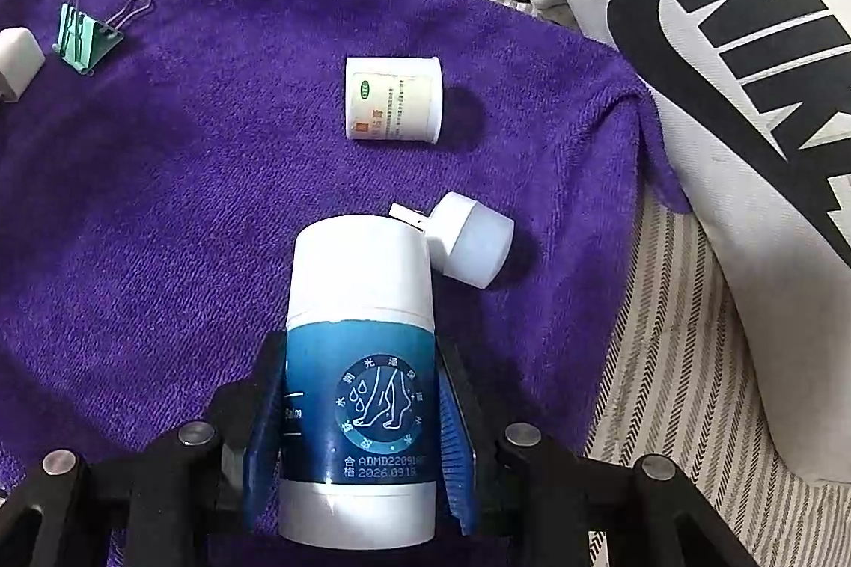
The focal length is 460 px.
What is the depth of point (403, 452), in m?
0.084
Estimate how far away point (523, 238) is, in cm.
14.2
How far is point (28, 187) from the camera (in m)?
0.153
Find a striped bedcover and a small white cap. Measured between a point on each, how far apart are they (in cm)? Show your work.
Striped bedcover: at (676, 394), depth ≈ 12.2 cm
Small white cap: at (468, 238), depth ≈ 12.1 cm
Gap in the image plane ≈ 9.5 cm
Depth gap = 12.2 - 12.1 = 0.1 cm
Distance = sqrt(gap in the image plane^2 + depth gap^2) = sqrt(9.5^2 + 0.1^2) = 9.5 cm
